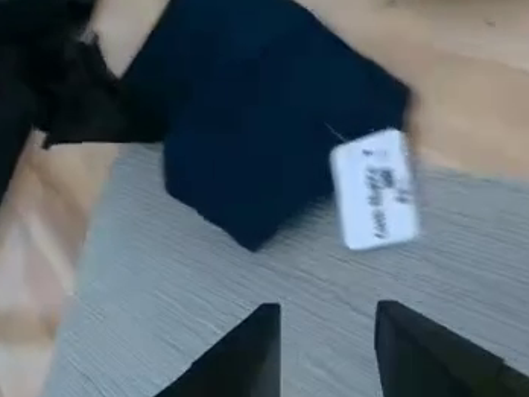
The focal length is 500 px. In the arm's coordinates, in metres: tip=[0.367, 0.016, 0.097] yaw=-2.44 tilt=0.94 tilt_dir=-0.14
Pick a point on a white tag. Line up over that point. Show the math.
White tag: pixel (370, 160)
Spot straight below the gripper: (496, 345)
Offset right in the image ≈ -0.047 m
Offset up in the image ≈ 0.089 m
Image right, in the arm's axes = (cos(yaw), sin(yaw)) = (cos(-2.44), sin(-2.44)) = (-0.764, -0.645)
Image up, in the arm's axes = (-sin(yaw), cos(yaw)) = (0.645, -0.764)
Move = offset right * image right + offset up * image up = -0.047 * (-0.764, -0.645) + 0.089 * (0.645, -0.764) = (0.093, -0.038) m
New position = tip + move = (0.367, 0.016) + (0.093, -0.038) = (0.460, -0.022) m
Distance to move = sqrt(0.093^2 + (-0.038)^2) = 0.100 m
Lined up to begin with (within 0.02 m)? 0.100 >= 0.02, so no
